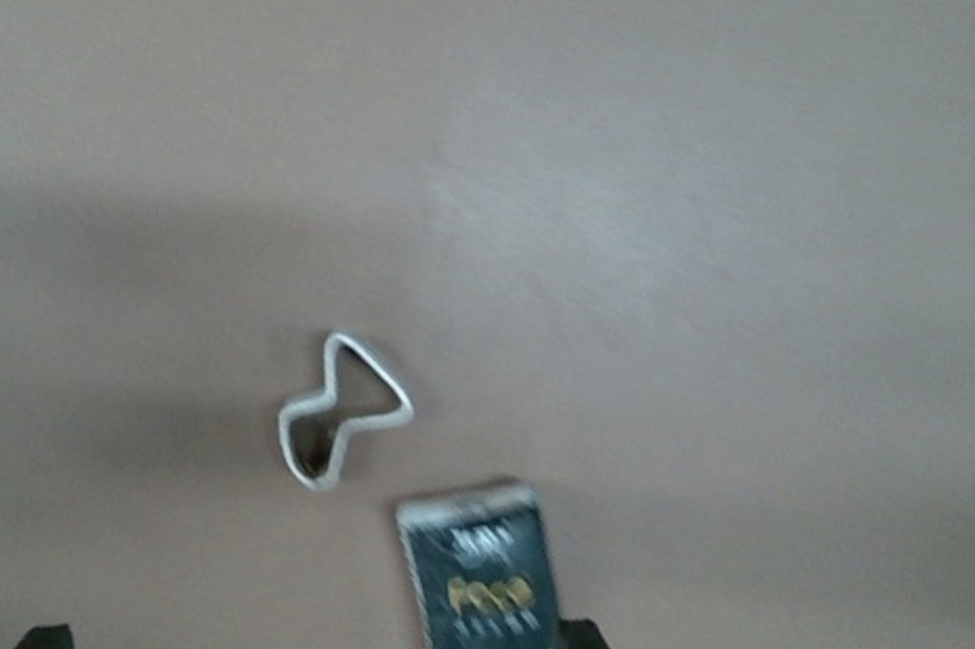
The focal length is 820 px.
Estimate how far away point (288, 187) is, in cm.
31.0
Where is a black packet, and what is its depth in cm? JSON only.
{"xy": [473, 542], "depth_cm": 29.9}
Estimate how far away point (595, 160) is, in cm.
30.8
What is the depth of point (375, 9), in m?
0.301
